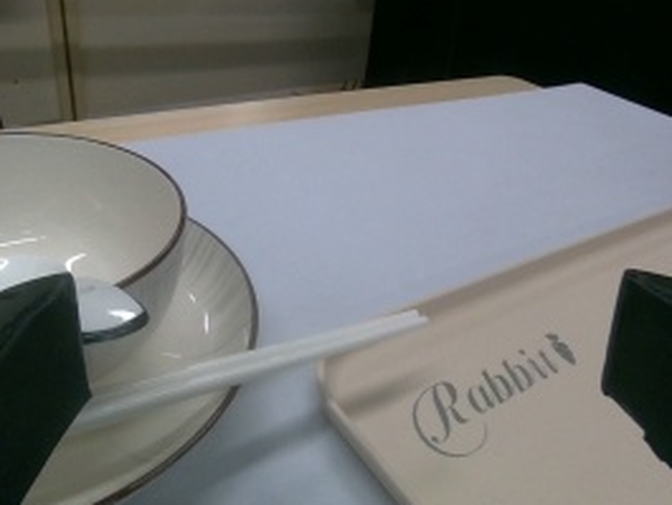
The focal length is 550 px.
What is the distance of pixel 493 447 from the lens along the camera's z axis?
8.38 inches

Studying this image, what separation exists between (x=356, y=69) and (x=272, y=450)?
199.4cm

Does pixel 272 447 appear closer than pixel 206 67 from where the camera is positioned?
Yes

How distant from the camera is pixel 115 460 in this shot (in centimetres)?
16.2

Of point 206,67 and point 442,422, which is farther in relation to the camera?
point 206,67

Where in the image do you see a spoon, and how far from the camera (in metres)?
(102, 308), 0.143 metres

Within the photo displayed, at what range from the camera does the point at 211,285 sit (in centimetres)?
23.5

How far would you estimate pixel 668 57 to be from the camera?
1118mm

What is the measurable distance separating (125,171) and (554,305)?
8.75 inches

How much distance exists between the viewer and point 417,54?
1.538m

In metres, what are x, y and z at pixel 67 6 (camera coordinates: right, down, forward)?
(-0.666, -0.610, 1.307)

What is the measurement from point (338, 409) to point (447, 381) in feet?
0.190

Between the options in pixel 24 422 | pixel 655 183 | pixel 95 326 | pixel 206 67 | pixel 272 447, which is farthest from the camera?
pixel 206 67

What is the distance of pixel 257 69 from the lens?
5.787ft

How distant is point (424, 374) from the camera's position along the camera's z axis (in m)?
0.239

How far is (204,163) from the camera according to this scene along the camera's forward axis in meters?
0.375

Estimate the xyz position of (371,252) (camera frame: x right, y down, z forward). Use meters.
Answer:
(0.020, 0.000, 0.320)

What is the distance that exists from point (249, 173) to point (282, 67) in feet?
5.128
